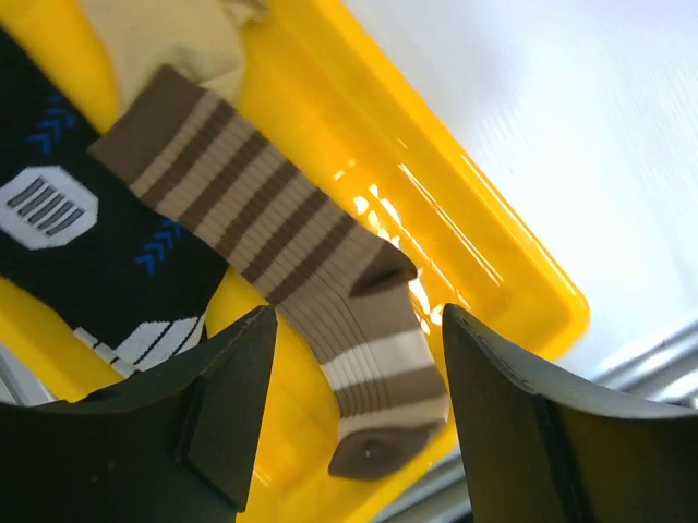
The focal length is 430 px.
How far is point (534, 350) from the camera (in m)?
0.24
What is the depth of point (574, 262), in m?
0.30
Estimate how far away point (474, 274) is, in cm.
28.9
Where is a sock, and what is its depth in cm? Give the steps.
Pixel: (182, 149)
Opposite edges: (155, 78), (426, 442)
Apparent span = √((426 - 155)² + (442 - 78)²) = 454 px
Actual span ≈ 25.5 cm
Depth = focal length · actual span / apparent span = 430 · 25.5 / 454 = 24.2 cm
